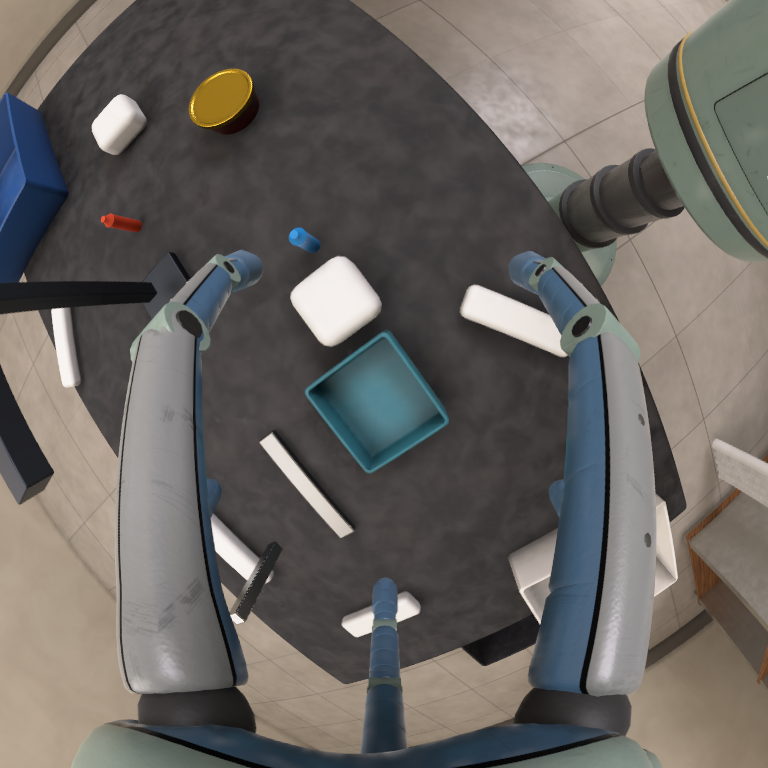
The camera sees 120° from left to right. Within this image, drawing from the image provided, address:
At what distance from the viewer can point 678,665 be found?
1298 mm

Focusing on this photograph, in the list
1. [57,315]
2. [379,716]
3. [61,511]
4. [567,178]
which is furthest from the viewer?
[61,511]

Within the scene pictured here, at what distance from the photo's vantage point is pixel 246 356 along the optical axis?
0.500 m

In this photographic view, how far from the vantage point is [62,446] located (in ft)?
4.943

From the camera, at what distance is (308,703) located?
181.4 cm

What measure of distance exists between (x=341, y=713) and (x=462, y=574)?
94.49 inches

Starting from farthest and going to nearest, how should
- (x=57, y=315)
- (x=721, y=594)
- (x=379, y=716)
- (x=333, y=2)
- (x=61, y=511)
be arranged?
(x=61, y=511) > (x=721, y=594) > (x=57, y=315) > (x=333, y=2) > (x=379, y=716)

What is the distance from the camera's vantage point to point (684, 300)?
112.9cm

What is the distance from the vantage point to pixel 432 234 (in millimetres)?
447

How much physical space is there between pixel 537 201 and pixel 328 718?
10.201ft

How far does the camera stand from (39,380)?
4.702 ft

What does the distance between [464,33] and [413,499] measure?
1.670 m

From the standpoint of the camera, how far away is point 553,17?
891mm

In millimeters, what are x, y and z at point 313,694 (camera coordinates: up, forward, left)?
(-2058, 1775, 467)

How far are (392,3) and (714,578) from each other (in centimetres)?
343.5

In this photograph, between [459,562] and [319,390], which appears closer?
[319,390]

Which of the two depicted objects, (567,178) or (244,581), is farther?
(567,178)

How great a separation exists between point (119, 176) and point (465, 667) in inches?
97.66

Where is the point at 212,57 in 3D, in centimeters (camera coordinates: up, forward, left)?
(55.6, 39.5, 29.2)

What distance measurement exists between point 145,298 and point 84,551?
2441mm

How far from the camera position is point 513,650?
127.4 cm

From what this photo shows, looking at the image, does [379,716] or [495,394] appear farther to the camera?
[495,394]

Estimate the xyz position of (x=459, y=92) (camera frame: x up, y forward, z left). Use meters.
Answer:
(1.086, 1.038, -0.281)
